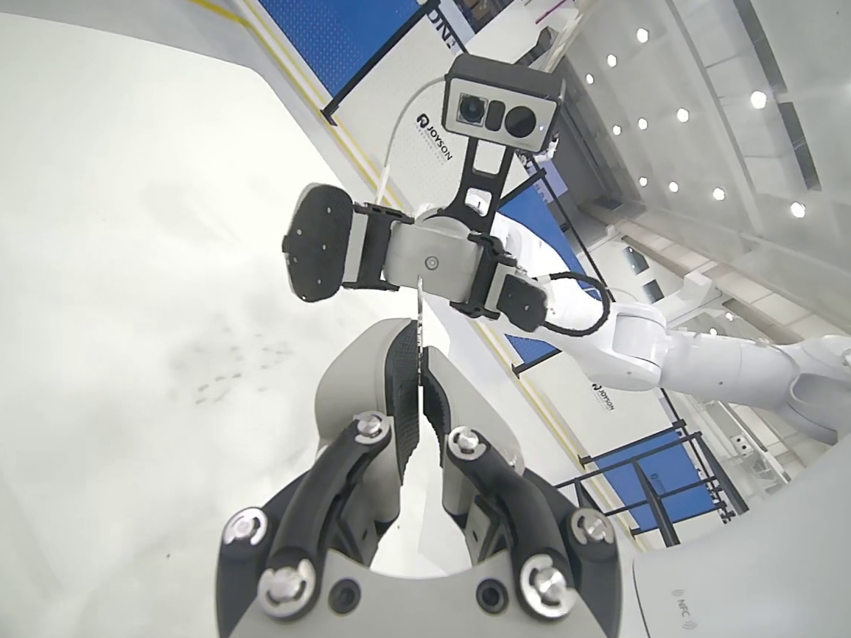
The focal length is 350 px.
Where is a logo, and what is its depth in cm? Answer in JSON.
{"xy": [431, 135], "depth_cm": 272.2}
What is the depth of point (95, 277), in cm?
21.7
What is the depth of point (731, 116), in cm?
505.2
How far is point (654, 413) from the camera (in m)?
3.92
